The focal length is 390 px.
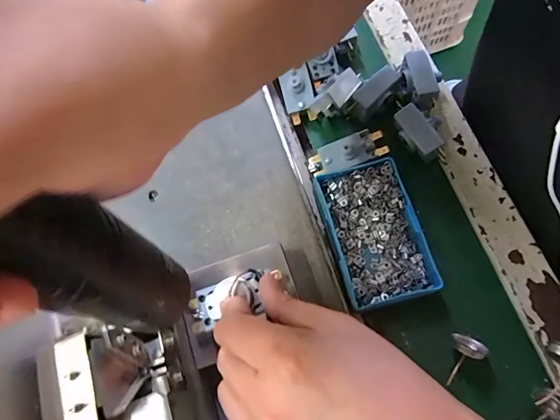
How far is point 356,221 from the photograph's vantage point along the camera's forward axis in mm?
326

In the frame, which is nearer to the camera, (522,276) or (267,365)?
(267,365)

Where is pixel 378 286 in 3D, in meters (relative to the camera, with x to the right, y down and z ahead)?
(0.078, 0.060, 0.305)

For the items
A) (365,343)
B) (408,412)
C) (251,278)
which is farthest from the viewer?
(251,278)

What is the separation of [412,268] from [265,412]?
0.183m

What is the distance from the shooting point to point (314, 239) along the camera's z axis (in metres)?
0.307

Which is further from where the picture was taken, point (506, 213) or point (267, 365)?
point (506, 213)

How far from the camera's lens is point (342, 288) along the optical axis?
0.300 metres

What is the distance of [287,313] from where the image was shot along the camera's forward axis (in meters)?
0.225

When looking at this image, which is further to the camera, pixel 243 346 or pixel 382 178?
pixel 382 178

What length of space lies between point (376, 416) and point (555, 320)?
7.98 inches

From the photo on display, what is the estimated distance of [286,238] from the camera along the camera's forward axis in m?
0.307

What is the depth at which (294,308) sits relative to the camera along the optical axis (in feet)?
0.736

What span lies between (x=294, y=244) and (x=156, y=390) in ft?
0.465

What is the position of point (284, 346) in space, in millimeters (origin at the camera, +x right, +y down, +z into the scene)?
(2, 62, 177)

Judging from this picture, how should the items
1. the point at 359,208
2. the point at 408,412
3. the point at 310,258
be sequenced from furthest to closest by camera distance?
the point at 359,208 > the point at 310,258 > the point at 408,412

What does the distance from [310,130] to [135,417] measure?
10.49 inches

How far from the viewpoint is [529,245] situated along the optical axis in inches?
12.26

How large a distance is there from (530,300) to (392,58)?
0.248 m

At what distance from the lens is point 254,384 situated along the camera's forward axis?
182 mm

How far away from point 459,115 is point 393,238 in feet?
0.438

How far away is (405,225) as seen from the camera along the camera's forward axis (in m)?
0.317

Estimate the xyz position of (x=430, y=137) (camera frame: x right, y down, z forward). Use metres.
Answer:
(0.126, -0.060, 0.323)
